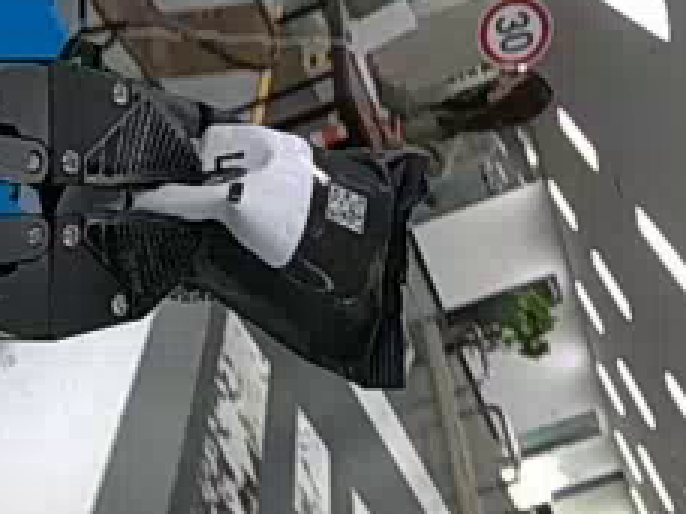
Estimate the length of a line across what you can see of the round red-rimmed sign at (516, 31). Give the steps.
Physical size ≈ 43.4 cm
Edges: (479, 31), (552, 31)
Size in the image = 552 - 479 = 73 px
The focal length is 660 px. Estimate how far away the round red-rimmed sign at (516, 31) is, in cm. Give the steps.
Depth = focal length × physical size / size in the image = 660 × 43.4 / 73 = 392.4 cm
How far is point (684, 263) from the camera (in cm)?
514.6
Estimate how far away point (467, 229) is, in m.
9.43
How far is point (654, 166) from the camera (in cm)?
513.4
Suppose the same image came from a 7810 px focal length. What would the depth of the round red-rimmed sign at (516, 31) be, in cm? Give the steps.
Depth = focal length × physical size / size in the image = 7810 × 43.4 / 73 = 4643.2 cm
